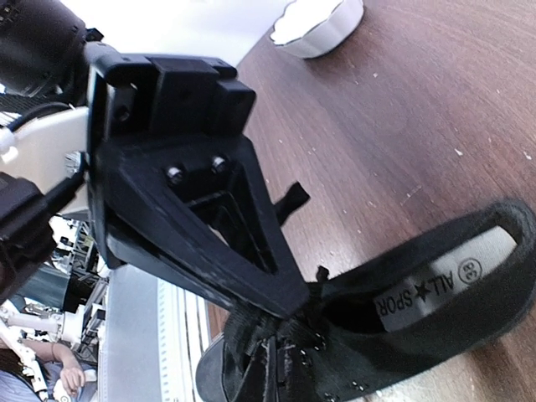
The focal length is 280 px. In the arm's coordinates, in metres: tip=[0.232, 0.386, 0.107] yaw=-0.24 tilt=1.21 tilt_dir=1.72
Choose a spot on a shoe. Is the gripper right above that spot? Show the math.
Shoe: pixel (444, 293)
Spot straight below the gripper: (334, 354)
Error right in the picture ≈ 0.046 m
Error up in the picture ≈ 0.022 m
Picture right, in the arm's axes = (cos(yaw), sin(yaw)) = (cos(-0.24), sin(-0.24)) = (0.971, -0.238)
Picture up, in the arm's axes = (-sin(yaw), cos(yaw)) = (0.238, 0.971)
Move = error right × picture right + error up × picture up = 0.046 × (0.971, -0.238) + 0.022 × (0.238, 0.971) = (0.050, 0.010) m
New position = tip + move = (0.232, 0.386) + (0.050, 0.010) = (0.282, 0.396) m
Length of the move = √(0.050² + 0.010²) = 0.051 m
Lined up (within 0.02 m)? 0.051 ≥ 0.02, so no
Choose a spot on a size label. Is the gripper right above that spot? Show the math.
Size label: pixel (425, 291)
Spot straight below the gripper: (334, 354)
Error right in the picture ≈ 0.037 m
Error up in the picture ≈ 0.026 m
Picture right, in the arm's axes = (cos(yaw), sin(yaw)) = (cos(-0.24), sin(-0.24)) = (0.971, -0.238)
Picture up, in the arm's axes = (-sin(yaw), cos(yaw)) = (0.238, 0.971)
Move = error right × picture right + error up × picture up = 0.037 × (0.971, -0.238) + 0.026 × (0.238, 0.971) = (0.042, 0.016) m
New position = tip + move = (0.232, 0.386) + (0.042, 0.016) = (0.274, 0.402) m
Length of the move = √(0.042² + 0.016²) = 0.045 m
Lined up (within 0.02 m)? 0.045 ≥ 0.02, so no
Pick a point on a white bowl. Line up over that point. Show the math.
White bowl: pixel (313, 27)
Spot straight below the gripper: (334, 354)
Error right in the picture ≈ 0.032 m (measured in the arm's xy plane; from this camera angle, the point appears left of the landing spot)
Error up in the picture ≈ 0.304 m
Picture right, in the arm's axes = (cos(yaw), sin(yaw)) = (cos(-0.24), sin(-0.24)) = (0.971, -0.238)
Picture up, in the arm's axes = (-sin(yaw), cos(yaw)) = (0.238, 0.971)
Move = error right × picture right + error up × picture up = 0.032 × (0.971, -0.238) + 0.304 × (0.238, 0.971) = (0.103, 0.288) m
New position = tip + move = (0.232, 0.386) + (0.103, 0.288) = (0.335, 0.674) m
Length of the move = √(0.103² + 0.288²) = 0.306 m
Already lined up (within 0.02 m)? 0.306 ≥ 0.02, so no
